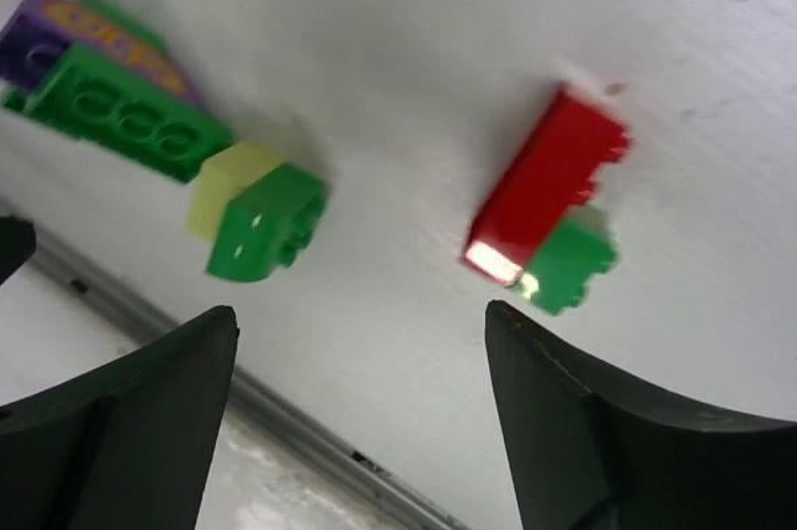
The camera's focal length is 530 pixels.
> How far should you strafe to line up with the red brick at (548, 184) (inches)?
2.2 inches right
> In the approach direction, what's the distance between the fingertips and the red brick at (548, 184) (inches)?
1.4 inches
